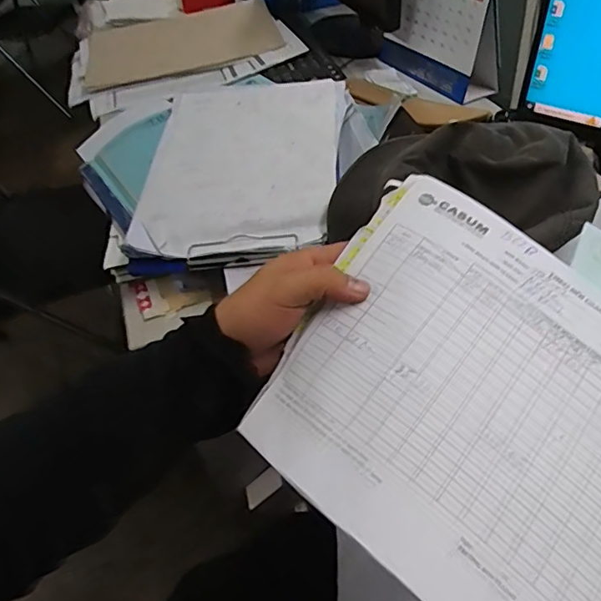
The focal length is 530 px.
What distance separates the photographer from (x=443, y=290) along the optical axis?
32.2cm

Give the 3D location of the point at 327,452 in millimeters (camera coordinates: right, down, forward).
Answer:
(15, 82, 292)

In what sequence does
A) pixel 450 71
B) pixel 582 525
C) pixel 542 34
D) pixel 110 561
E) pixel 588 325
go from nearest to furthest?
pixel 582 525
pixel 588 325
pixel 542 34
pixel 450 71
pixel 110 561

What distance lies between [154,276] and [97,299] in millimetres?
599

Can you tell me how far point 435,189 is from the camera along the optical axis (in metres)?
0.352

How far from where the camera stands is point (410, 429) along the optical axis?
0.287m

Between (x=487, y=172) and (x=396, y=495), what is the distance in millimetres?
303

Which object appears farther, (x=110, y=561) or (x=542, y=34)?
(x=110, y=561)

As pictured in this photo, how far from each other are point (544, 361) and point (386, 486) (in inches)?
4.65

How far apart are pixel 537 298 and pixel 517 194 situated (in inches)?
6.54

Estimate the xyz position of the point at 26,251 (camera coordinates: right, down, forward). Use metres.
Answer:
(-0.676, -0.123, 1.363)

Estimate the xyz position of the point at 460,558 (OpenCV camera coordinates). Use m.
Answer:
(0.079, 0.126, 0.261)

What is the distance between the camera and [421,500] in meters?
0.271

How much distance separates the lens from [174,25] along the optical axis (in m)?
1.095

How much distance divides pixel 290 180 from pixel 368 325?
0.284m

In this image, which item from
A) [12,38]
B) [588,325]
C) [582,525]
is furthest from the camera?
[12,38]

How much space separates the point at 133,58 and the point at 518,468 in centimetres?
105.1

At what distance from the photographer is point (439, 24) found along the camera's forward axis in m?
0.795

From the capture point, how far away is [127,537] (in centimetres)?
107.4

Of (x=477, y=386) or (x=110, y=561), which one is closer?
(x=477, y=386)

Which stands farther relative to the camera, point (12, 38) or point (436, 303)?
point (12, 38)

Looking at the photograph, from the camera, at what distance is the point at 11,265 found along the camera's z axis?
1381mm

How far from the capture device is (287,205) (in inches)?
21.00
